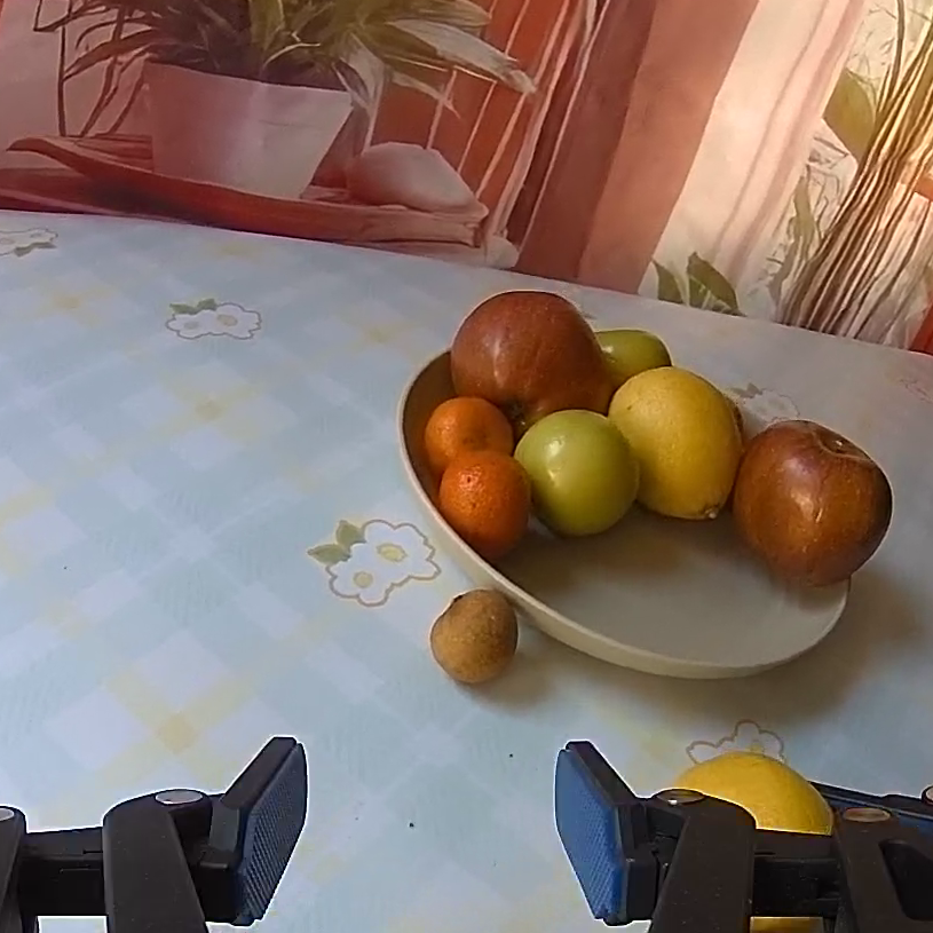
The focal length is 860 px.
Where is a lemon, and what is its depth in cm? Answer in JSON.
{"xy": [674, 419], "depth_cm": 31.8}
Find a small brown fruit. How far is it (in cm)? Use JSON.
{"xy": [477, 631], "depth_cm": 25.9}
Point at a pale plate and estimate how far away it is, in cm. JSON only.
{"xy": [656, 594], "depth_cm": 31.7}
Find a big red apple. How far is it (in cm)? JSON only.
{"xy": [815, 507], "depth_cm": 29.4}
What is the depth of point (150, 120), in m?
0.507
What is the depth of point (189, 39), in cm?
46.6
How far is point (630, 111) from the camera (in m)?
0.542
